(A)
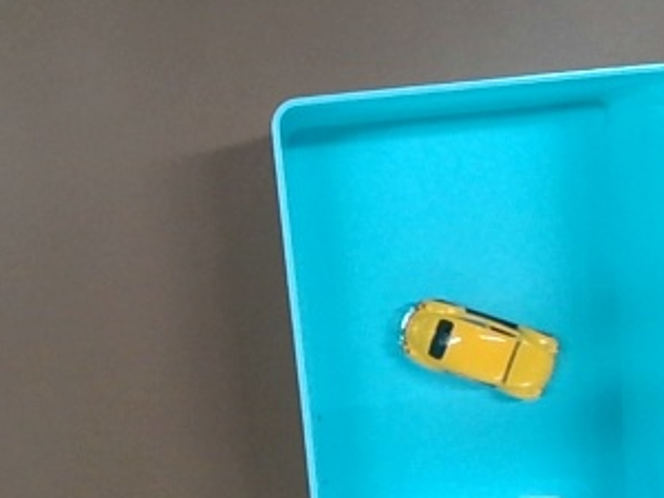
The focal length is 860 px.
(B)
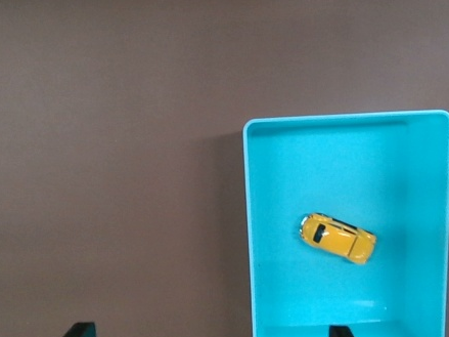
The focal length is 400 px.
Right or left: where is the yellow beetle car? right
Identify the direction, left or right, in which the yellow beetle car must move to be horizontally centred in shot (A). left
